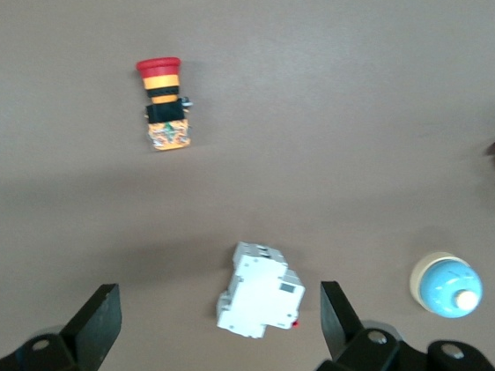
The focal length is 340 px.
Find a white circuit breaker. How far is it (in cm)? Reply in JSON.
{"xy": [258, 292], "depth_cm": 31.0}
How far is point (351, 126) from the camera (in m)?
0.34
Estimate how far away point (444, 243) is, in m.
0.36
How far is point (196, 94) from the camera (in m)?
0.32
